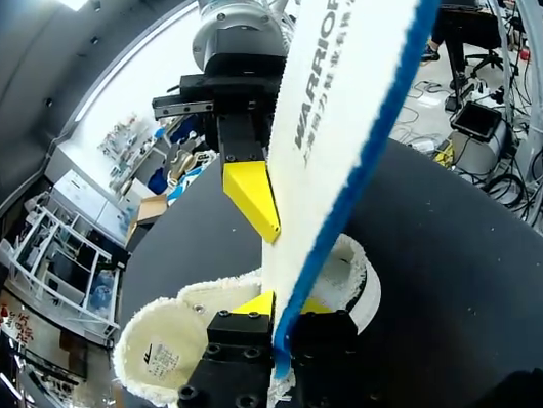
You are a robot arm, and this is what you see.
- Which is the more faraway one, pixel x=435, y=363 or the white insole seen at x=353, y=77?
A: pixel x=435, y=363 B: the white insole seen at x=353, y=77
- A
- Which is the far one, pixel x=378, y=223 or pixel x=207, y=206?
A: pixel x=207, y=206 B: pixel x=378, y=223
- A
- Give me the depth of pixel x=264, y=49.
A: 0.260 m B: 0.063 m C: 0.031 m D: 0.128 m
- D
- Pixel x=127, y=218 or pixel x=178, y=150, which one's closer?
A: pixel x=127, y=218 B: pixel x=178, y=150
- B
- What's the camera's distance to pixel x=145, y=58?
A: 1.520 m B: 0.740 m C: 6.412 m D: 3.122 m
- D
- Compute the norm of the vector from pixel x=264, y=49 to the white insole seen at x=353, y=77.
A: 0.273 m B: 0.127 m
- B
